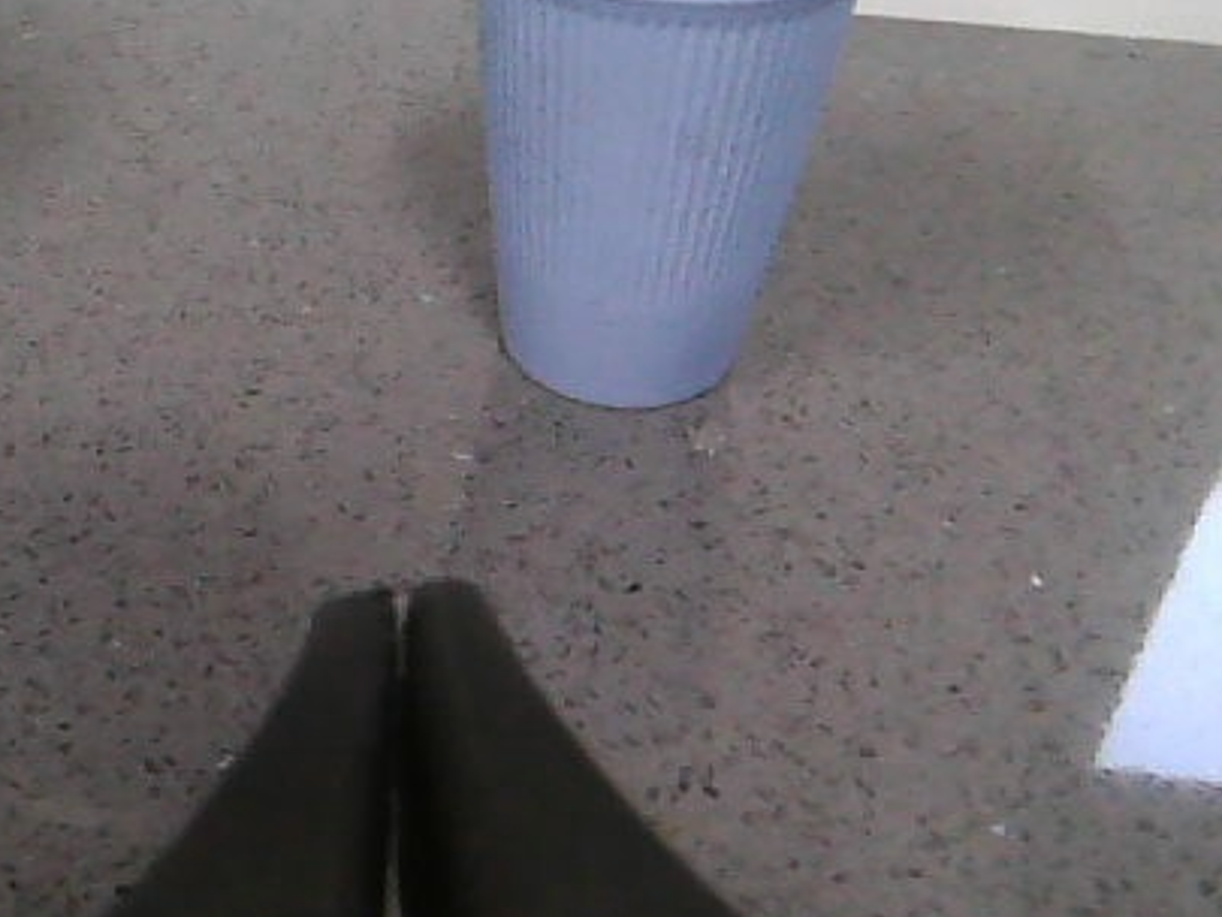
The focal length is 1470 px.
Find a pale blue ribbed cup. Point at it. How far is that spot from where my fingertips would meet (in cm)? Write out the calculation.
Where the fingertips would meet: at (421, 698), depth ~ 11.7 cm
Pale blue ribbed cup: at (638, 285), depth ~ 30.8 cm
Forward = object depth - fingertip depth = 30.8 - 11.7 = 19.1 cm
Right of the fingertips ~ 4.6 cm
Down from the fingertips ~ -3.4 cm
Straight-line distance = sqrt(forward**2 + right**2 + down**2) = sqrt(19.1**2 + 4.6**2 + (-3.4)**2) = 19.9 cm
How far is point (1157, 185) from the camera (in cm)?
42.8
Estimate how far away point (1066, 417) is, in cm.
33.9
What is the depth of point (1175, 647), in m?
0.282
